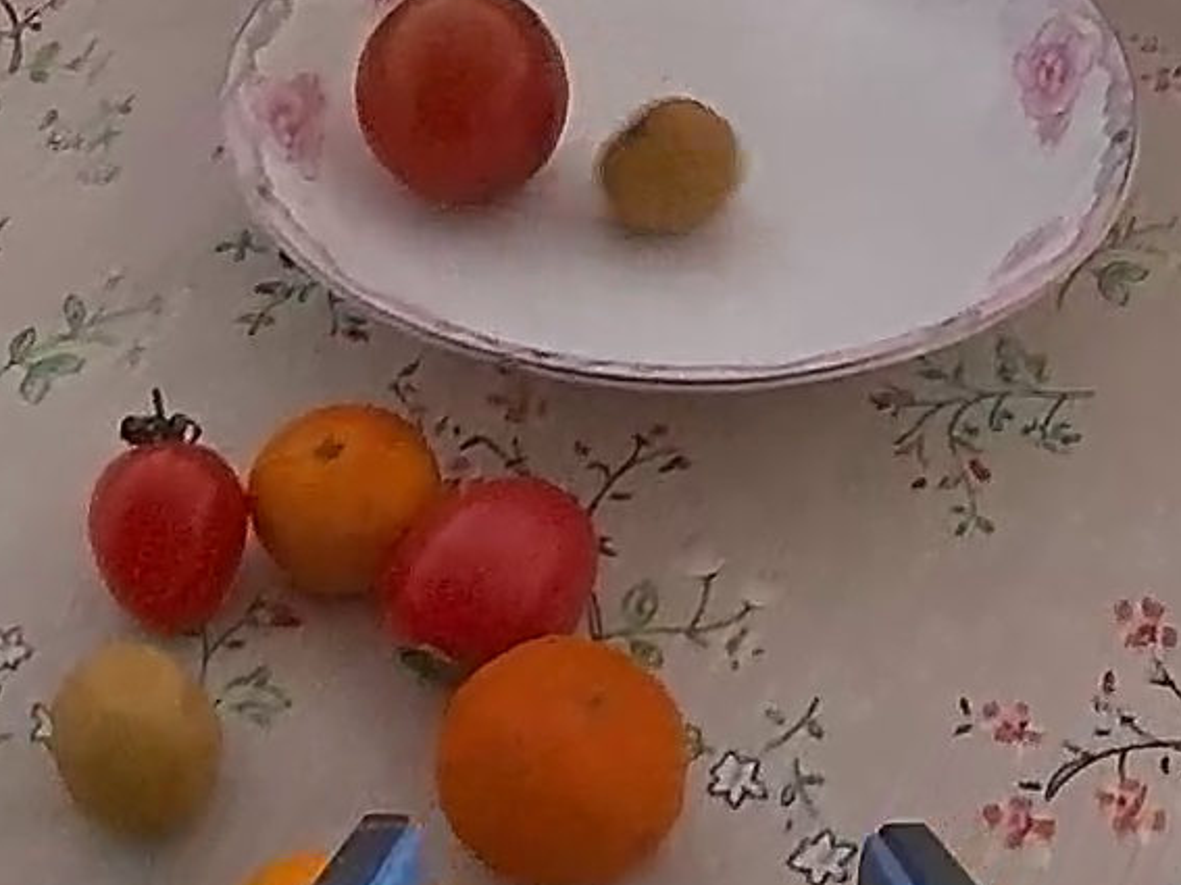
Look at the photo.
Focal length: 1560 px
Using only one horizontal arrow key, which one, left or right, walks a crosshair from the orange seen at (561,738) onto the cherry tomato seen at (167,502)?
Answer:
left
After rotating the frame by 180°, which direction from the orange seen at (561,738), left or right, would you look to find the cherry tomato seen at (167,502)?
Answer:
right
